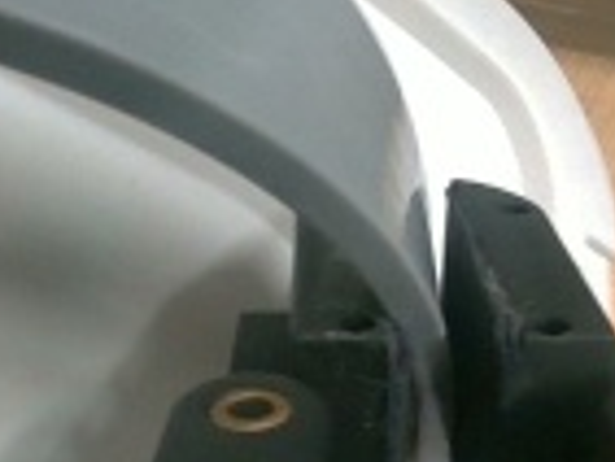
Depth estimate for the spot at pixel (538, 215), please.

4.0 inches

Checking: how far is the spot at pixel (412, 28) from my camera right now?

7.1 inches

Less than 5 inches from the camera: is that where the spot at pixel (412, 346) is?

Yes

What is the direct line distance between the spot at pixel (185, 455) and the spot at pixel (538, 215)?

2.0 inches

